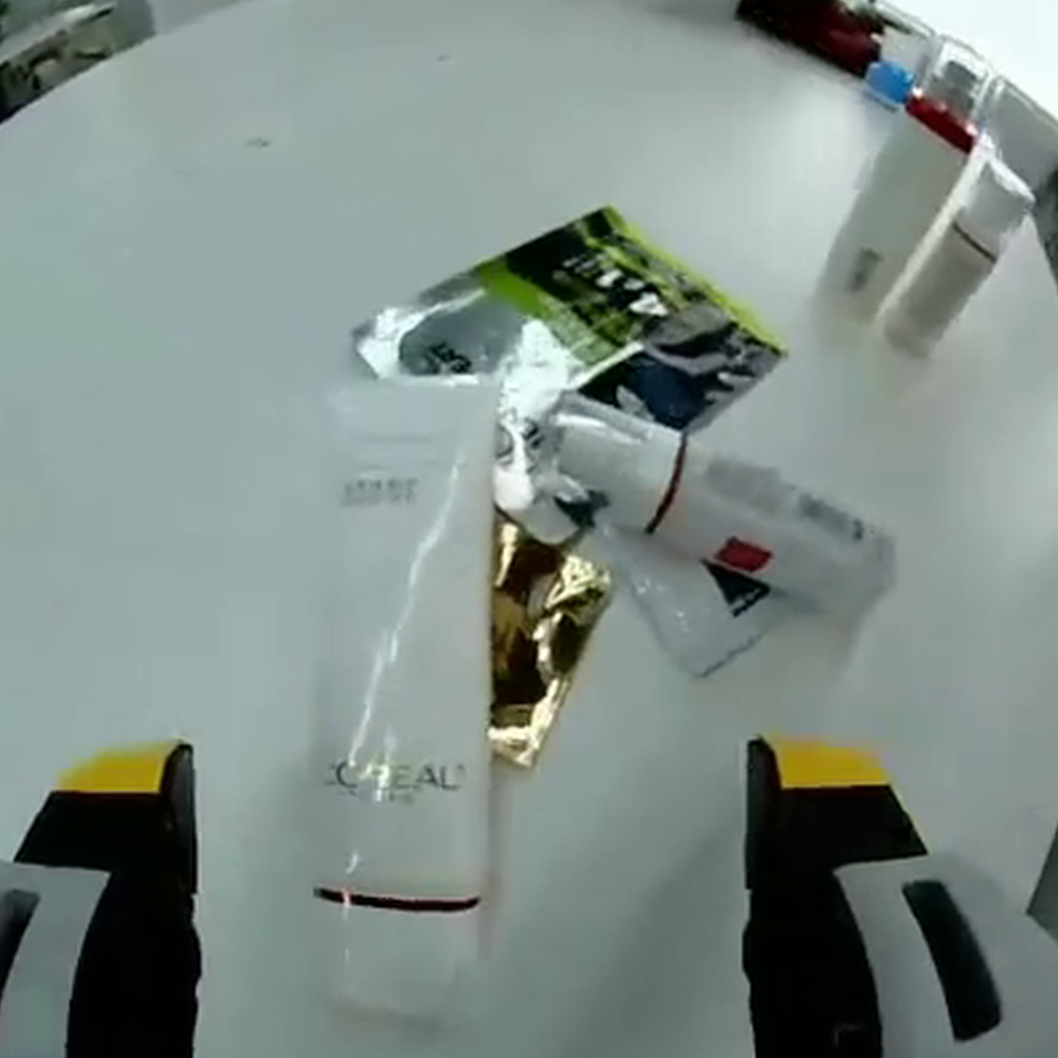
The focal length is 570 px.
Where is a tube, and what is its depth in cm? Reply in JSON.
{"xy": [405, 681], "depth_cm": 13.6}
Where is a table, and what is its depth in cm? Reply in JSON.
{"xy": [79, 387], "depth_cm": 21.3}
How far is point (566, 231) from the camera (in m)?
0.25
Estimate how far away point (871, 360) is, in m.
0.23
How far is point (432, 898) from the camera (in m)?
0.11
